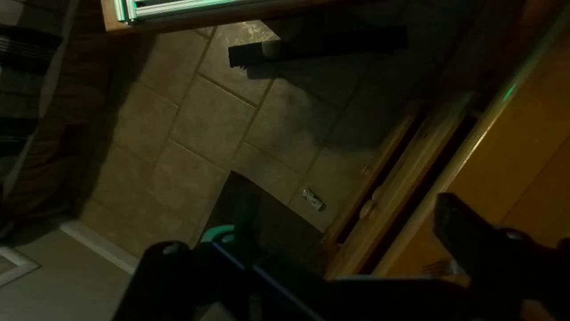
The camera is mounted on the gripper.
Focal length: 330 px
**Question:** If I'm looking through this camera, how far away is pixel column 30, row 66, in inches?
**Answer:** 40.2 in.

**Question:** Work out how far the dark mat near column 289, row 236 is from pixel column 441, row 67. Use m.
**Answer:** 0.873 m.

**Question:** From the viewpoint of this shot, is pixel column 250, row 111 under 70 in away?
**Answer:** Yes.

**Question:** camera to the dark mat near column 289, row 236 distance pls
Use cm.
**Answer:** 140.8 cm.

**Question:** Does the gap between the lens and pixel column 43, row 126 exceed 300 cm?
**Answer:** No.

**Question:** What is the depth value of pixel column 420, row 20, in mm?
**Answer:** 1133 mm.

